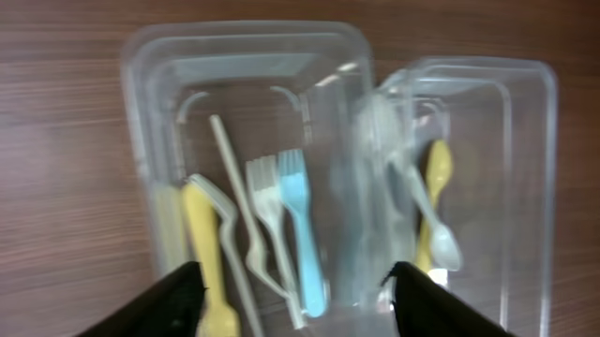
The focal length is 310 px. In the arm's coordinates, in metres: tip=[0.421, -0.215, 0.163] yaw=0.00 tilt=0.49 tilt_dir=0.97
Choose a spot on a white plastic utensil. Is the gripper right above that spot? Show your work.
White plastic utensil: pixel (261, 177)
Going straight down, the gripper lands at: (240, 196)
Gap right in the picture ≈ 0.017 m
Gap up in the picture ≈ 0.017 m
Picture right, in the arm's axes = (cos(yaw), sin(yaw)) = (cos(0.00), sin(0.00)) = (1.000, 0.000)
Picture up, in the arm's axes = (-sin(yaw), cos(yaw)) = (0.000, 1.000)
Move = gap right × picture right + gap up × picture up = 0.017 × (1.000, 0.000) + 0.017 × (0.000, 1.000) = (0.017, 0.017) m
New position = tip + move = (0.421, -0.215) + (0.017, 0.017) = (0.438, -0.198) m
Distance to move = √(0.017² + 0.017²) = 0.024 m
Lined up (within 0.02 m)? 0.024 ≥ 0.02, so no
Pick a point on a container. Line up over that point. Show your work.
Container: pixel (274, 74)
Going straight down, the gripper lands at: (240, 196)
Gap right in the picture ≈ 0.028 m
Gap up in the picture ≈ 0.106 m
Picture right, in the arm's axes = (cos(yaw), sin(yaw)) = (cos(0.00), sin(0.00)) = (1.000, 0.000)
Picture up, in the arm's axes = (-sin(yaw), cos(yaw)) = (0.000, 1.000)
Move = gap right × picture right + gap up × picture up = 0.028 × (1.000, 0.000) + 0.106 × (0.000, 1.000) = (0.028, 0.106) m
New position = tip + move = (0.421, -0.215) + (0.028, 0.106) = (0.449, -0.109) m
Distance to move = √(0.028² + 0.106²) = 0.110 m
Lined up before moving (within 0.02 m)? 0.110 ≥ 0.02, so no
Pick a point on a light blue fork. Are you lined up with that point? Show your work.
Light blue fork: pixel (292, 168)
Going straight down, the gripper lands at: (240, 196)
Gap right in the picture ≈ 0.046 m
Gap up in the picture ≈ 0.025 m
Picture right, in the arm's axes = (cos(yaw), sin(yaw)) = (cos(0.00), sin(0.00)) = (1.000, 0.000)
Picture up, in the arm's axes = (-sin(yaw), cos(yaw)) = (0.000, 1.000)
Move = gap right × picture right + gap up × picture up = 0.046 × (1.000, 0.000) + 0.025 × (0.000, 1.000) = (0.046, 0.025) m
New position = tip + move = (0.421, -0.215) + (0.046, 0.025) = (0.467, -0.190) m
Distance to move = √(0.046² + 0.025²) = 0.052 m
Lined up (within 0.02 m)? 0.052 ≥ 0.02, so no
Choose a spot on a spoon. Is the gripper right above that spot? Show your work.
Spoon: pixel (444, 248)
Going straight down, the gripper lands at: (240, 196)
Gap right in the picture ≈ 0.204 m
Gap up in the picture ≈ -0.057 m
Picture right, in the arm's axes = (cos(yaw), sin(yaw)) = (cos(0.00), sin(0.00)) = (1.000, 0.000)
Picture up, in the arm's axes = (-sin(yaw), cos(yaw)) = (0.000, 1.000)
Move = gap right × picture right + gap up × picture up = 0.204 × (1.000, 0.000) + (-0.057) × (0.000, 1.000) = (0.204, -0.057) m
New position = tip + move = (0.421, -0.215) + (0.204, -0.057) = (0.625, -0.272) m
Distance to move = √(0.204² + (-0.057)²) = 0.212 m
Lined up (within 0.02 m)? 0.212 ≥ 0.02, so no
